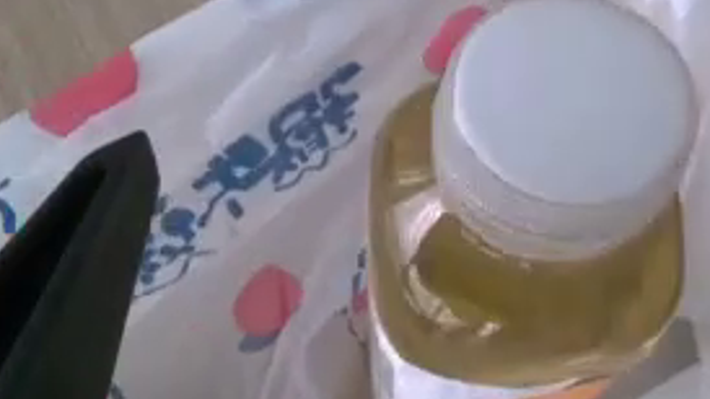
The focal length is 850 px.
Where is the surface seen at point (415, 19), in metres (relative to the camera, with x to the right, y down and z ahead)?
(0.016, -0.047, 0.216)

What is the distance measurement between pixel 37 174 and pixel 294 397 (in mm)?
111

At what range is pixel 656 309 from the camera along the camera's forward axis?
148mm

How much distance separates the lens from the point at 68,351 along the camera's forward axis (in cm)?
9.0

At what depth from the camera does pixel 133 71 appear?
0.658ft

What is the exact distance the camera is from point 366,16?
8.28 inches

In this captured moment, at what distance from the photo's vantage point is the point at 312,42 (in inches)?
8.11

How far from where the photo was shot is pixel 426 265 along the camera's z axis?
146mm

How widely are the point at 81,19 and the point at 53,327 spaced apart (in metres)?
0.303

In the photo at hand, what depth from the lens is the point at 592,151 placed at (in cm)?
12.2

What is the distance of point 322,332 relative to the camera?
0.263m

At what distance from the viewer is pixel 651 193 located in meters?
0.121

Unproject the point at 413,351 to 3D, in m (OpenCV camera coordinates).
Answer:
(0.011, 0.028, 0.157)

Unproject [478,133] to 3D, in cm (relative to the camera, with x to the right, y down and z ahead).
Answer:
(1.8, -1.0, 12.3)
